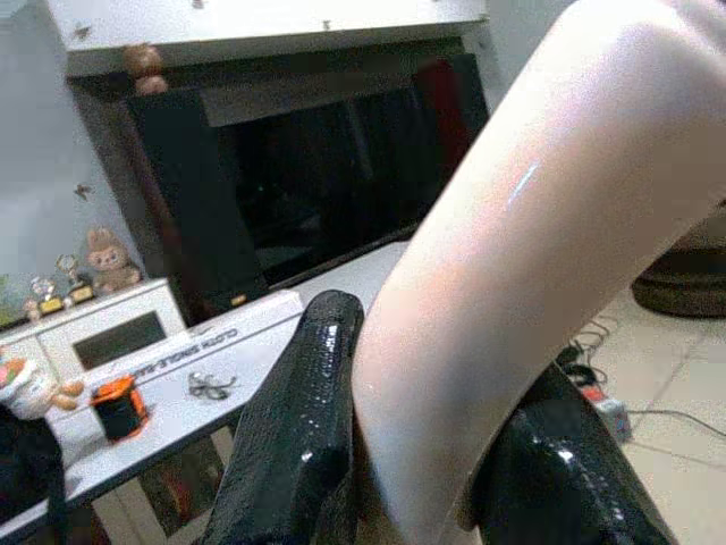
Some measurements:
- proximity winner the spot at pixel (x=379, y=357) vs the spot at pixel (x=76, y=393): spot at pixel (x=379, y=357)
- real distance the spot at pixel (x=449, y=408) to the spot at pixel (x=168, y=427) (cm): 82
- closer to camera (the spot at pixel (x=348, y=346) vs the spot at pixel (x=168, y=427)): spot at pixel (x=348, y=346)
- closer: the spot at pixel (x=449, y=408) or the spot at pixel (x=145, y=460): spot at pixel (x=449, y=408)
- the spot at pixel (x=466, y=499) camera distance (cm): 7
